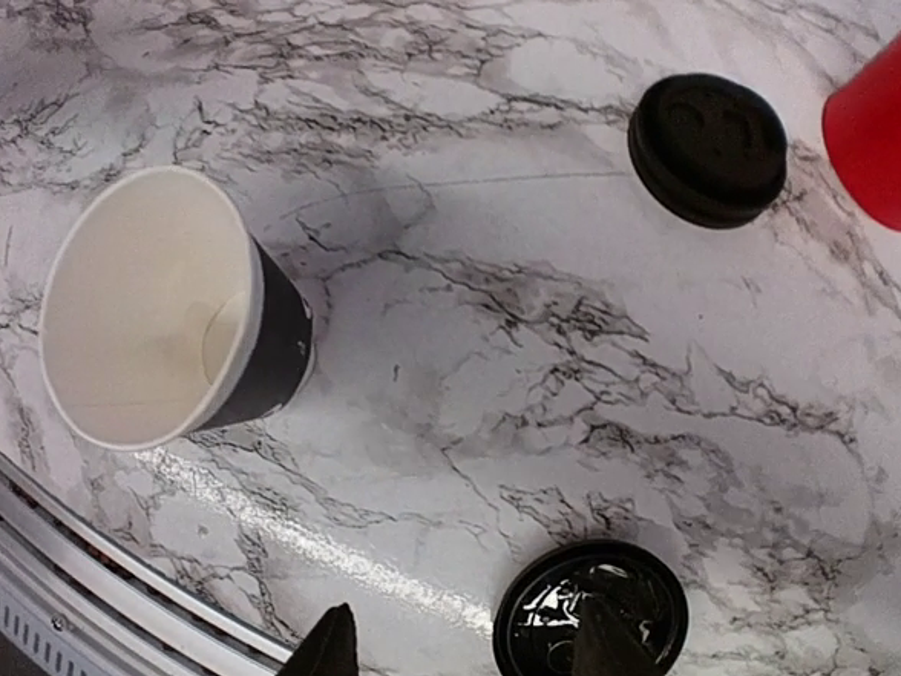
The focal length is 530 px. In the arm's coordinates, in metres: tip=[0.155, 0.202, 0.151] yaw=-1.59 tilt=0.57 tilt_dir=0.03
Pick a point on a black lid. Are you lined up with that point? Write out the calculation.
Black lid: pixel (708, 144)
Where the gripper would land: (471, 511)
Gap right in the picture ≈ 0.120 m
Gap up in the picture ≈ 0.170 m
Picture right, in the arm's axes = (cos(yaw), sin(yaw)) = (cos(-1.59), sin(-1.59)) = (-0.019, -1.000)
Picture up, in the arm's axes = (-sin(yaw), cos(yaw)) = (1.000, -0.019)
Move = gap right * picture right + gap up * picture up = 0.120 * (-0.019, -1.000) + 0.170 * (1.000, -0.019) = (0.168, -0.123) m
Goal = tip + move = (0.155, 0.202) + (0.168, -0.123) = (0.323, 0.079) m
Length of the move = sqrt(0.168^2 + (-0.123)^2) = 0.208 m
Lined up (within 0.02 m)? 0.208 >= 0.02, so no
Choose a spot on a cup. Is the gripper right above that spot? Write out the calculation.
Cup: pixel (176, 330)
Where the gripper would land: (471, 511)
Gap right in the picture ≈ -0.133 m
Gap up in the picture ≈ 0.081 m
Picture right, in the arm's axes = (cos(yaw), sin(yaw)) = (cos(-1.59), sin(-1.59)) = (-0.019, -1.000)
Picture up, in the arm's axes = (-sin(yaw), cos(yaw)) = (1.000, -0.019)
Move = gap right * picture right + gap up * picture up = -0.133 * (-0.019, -1.000) + 0.081 * (1.000, -0.019) = (0.084, 0.131) m
Goal = tip + move = (0.155, 0.202) + (0.084, 0.131) = (0.239, 0.333) m
Length of the move = sqrt(0.084^2 + 0.131^2) = 0.156 m
Lined up (within 0.02 m)? 0.156 >= 0.02, so no
